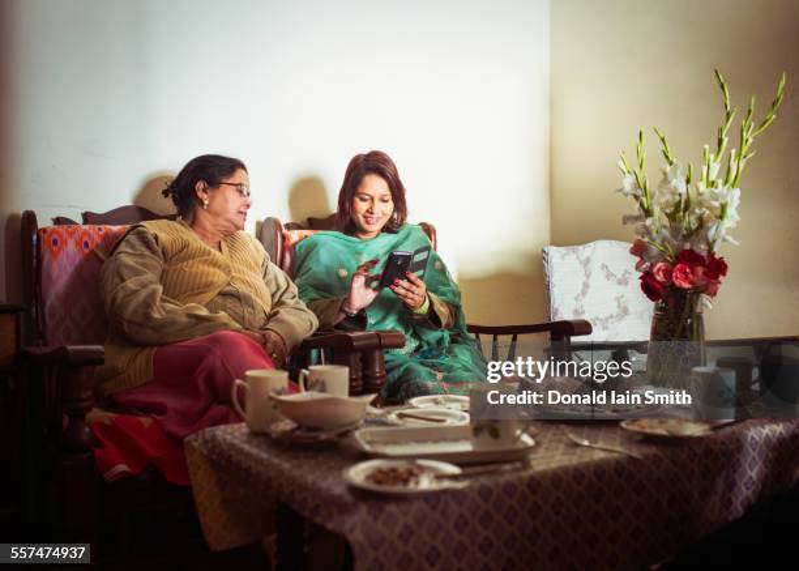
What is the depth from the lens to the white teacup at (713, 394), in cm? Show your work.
Edges: (713, 366), (713, 423)
Actual span parallel to the image plane ≈ 10.8 cm
Span in pixels = 423 - 366 = 57 px
Focal length ≈ 750 px
Depth = focal length × actual span / span in pixels = 750 × 10.8 / 57 = 142.1 cm
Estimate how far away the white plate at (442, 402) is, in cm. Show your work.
Edges: (408, 400), (470, 404)
Actual span parallel to the image plane ≈ 12.5 cm
Span in pixels = √((470 - 408)² + (404 - 400)²) = 62 px
Depth = focal length × actual span / span in pixels = 750 × 12.5 / 62 = 151.2 cm
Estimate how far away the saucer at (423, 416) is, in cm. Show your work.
Edges: (387, 417), (469, 417)
Actual span parallel to the image plane ≈ 14.8 cm
Span in pixels = 469 - 387 = 82 px
Depth = focal length × actual span / span in pixels = 750 × 14.8 / 82 = 135.4 cm
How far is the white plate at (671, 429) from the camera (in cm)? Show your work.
Edges: (621, 427), (712, 429)
Actual span parallel to the image plane ≈ 15.4 cm
Span in pixels = √((712 - 621)² + (429 - 427)²) = 91 px
Depth = focal length × actual span / span in pixels = 750 × 15.4 / 91 = 126.9 cm
